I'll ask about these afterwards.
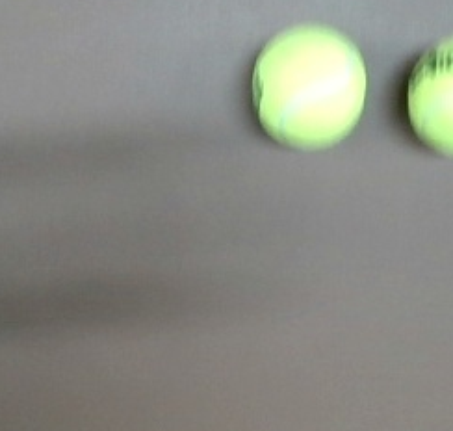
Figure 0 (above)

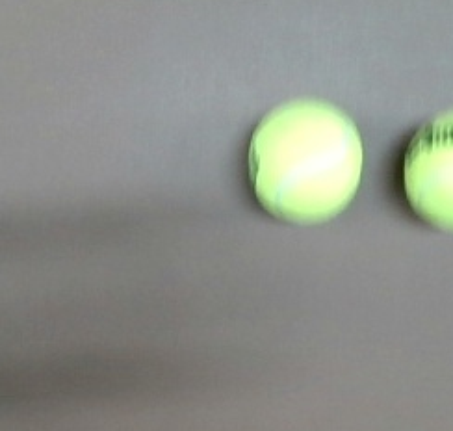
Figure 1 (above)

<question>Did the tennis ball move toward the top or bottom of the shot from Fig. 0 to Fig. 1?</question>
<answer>Bottom.</answer>
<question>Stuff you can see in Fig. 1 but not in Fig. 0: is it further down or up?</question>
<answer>Up.</answer>
